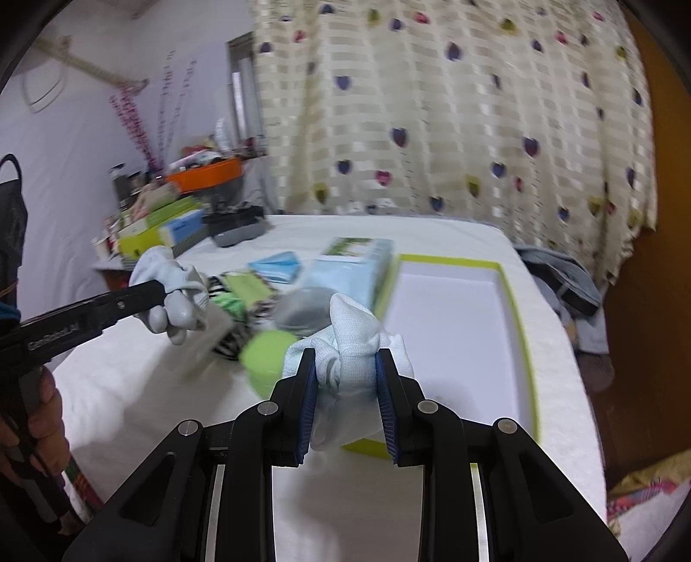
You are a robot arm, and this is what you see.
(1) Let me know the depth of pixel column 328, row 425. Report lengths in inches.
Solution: It's about 4.0 inches away.
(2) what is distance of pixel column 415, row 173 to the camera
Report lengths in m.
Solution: It's roughly 0.726 meters from the lens.
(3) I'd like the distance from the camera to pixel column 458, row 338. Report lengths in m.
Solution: Around 0.270 meters.
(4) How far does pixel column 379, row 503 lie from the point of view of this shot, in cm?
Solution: 14.1 centimeters from the camera.
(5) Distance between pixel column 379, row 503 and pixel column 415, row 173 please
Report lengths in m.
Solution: The distance is about 0.792 meters.
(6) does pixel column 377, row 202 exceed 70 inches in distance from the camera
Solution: nope
